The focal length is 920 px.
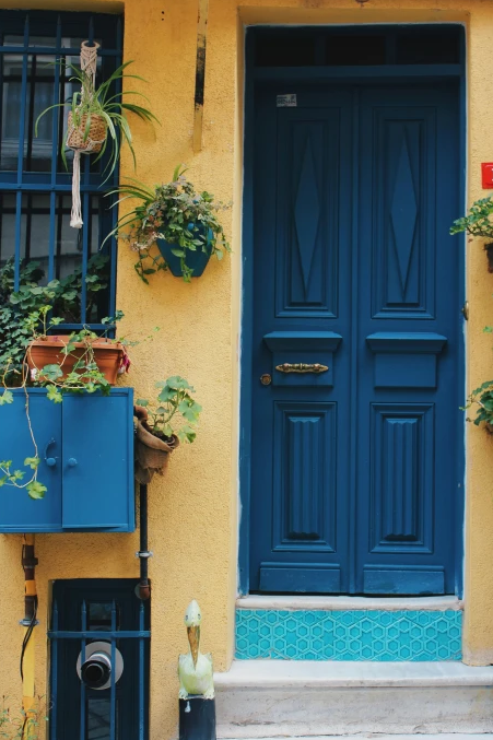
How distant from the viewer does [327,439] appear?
15.0 ft

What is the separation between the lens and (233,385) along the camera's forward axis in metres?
4.28

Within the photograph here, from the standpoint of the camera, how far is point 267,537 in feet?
15.0

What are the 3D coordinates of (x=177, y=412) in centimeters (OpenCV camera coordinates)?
(-31, 19, 421)

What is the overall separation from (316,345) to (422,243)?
0.73 meters

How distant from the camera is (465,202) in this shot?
4.40 metres

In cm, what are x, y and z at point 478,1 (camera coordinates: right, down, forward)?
(108, -172, 434)

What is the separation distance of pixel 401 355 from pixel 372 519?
0.82m

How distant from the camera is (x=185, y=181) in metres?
4.17

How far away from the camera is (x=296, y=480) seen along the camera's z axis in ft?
15.0

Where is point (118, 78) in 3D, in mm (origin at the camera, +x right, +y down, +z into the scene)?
(-602, -1374, 4359)

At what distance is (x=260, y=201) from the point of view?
4654 mm

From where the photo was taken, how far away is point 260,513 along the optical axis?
15.0ft

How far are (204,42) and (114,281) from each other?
114 cm

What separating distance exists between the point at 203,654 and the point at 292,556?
72 centimetres

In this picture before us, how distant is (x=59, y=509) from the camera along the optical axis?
3.86 meters

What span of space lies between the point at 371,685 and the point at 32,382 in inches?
78.4

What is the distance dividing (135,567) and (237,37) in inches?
98.4
